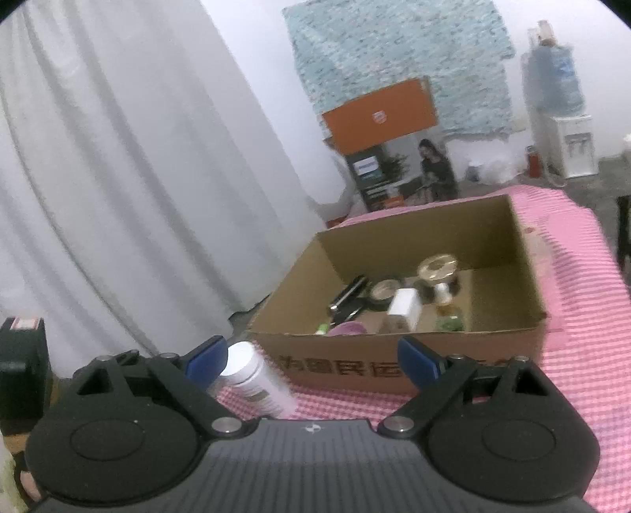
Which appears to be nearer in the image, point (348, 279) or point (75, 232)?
point (348, 279)

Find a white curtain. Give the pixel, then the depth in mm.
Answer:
[118,177], 1007 mm

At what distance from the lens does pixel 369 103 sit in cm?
102.0

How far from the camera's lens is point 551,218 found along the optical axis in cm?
37.2

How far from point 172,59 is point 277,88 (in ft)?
2.06

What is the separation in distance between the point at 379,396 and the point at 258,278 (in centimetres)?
130.6

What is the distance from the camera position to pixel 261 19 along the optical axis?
133.8cm

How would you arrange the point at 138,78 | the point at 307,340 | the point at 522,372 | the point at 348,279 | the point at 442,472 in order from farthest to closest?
the point at 138,78 > the point at 348,279 > the point at 307,340 > the point at 522,372 > the point at 442,472

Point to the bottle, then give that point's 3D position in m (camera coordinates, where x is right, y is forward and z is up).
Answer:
[256, 381], at (-0.062, 0.313, -0.126)

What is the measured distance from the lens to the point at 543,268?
0.32 m

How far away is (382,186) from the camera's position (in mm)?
1236

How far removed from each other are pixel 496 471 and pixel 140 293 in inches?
49.68

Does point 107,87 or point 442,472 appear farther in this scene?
point 107,87

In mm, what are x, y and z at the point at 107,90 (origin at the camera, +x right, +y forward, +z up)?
(-916, 903, 800)

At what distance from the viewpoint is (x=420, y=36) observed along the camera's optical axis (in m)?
1.22

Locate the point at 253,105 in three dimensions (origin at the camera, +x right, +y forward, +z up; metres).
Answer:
(-0.296, 1.322, 0.833)

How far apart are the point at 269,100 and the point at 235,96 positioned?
0.18 metres

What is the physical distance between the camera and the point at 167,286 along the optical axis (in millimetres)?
1181

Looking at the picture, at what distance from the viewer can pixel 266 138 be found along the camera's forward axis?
4.655ft
